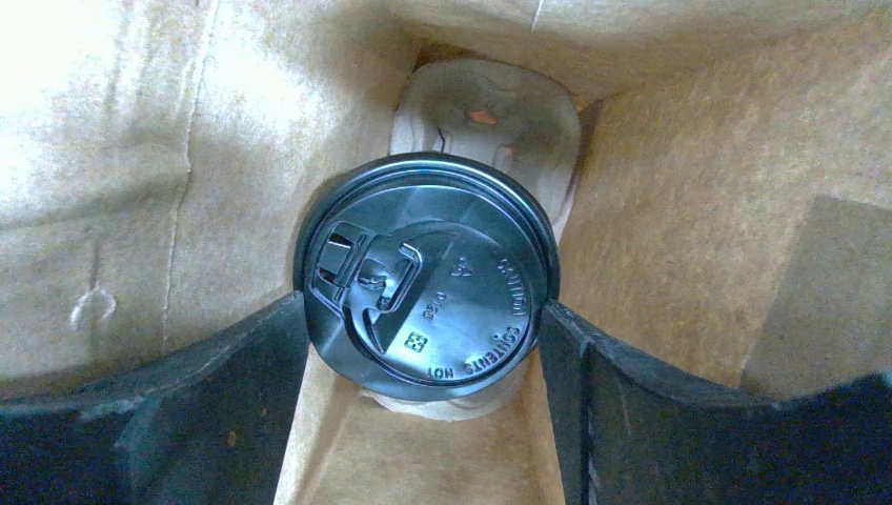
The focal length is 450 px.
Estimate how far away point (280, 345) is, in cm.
12.0
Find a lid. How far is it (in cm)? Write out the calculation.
Pixel: (425, 258)
Edges: (306, 310), (554, 240)
Span in pixels = √((554 − 306)² + (310 − 240)²) = 258 px
Real span ≈ 7.9 cm
Distance from the camera = focal length × real span / span in pixels = 450 × 7.9 / 258 = 13.8 cm
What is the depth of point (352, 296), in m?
0.138
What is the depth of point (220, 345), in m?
0.098
